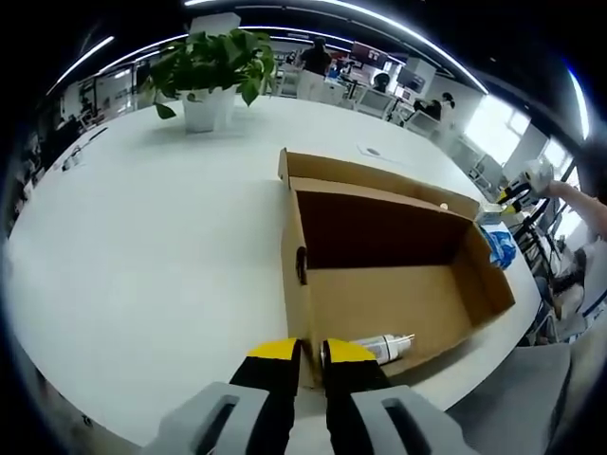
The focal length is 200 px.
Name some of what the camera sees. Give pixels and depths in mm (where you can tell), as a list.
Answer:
- potted plant (211, 81)
- round white table (142, 246): 191 mm
- open cardboard shoe box (398, 275): 254 mm
- blue pack (500, 246)
- white spray bottle (384, 348): 160 mm

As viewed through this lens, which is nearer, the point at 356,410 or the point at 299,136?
the point at 356,410

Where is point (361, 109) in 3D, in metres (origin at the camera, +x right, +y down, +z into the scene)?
(0.636, -1.797, 2.094)

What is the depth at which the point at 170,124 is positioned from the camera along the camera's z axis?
1.383 feet

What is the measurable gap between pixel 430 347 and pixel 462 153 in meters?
4.793

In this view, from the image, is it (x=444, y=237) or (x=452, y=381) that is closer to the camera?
(x=452, y=381)

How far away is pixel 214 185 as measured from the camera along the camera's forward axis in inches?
11.23

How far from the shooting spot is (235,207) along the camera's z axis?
266 mm

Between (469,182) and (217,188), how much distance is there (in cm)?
105.8

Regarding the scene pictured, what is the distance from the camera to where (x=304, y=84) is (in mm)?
1996

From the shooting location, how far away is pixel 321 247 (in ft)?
0.736

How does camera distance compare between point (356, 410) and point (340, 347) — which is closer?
point (356, 410)

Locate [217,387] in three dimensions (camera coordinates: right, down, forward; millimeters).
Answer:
(-35, 51, 54)

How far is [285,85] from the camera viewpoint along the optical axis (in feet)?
7.098

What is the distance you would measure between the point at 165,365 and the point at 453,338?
349mm

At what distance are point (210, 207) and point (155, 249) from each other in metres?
0.101

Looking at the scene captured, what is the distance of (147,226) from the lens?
0.210 metres

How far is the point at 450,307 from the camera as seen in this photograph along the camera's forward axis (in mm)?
239
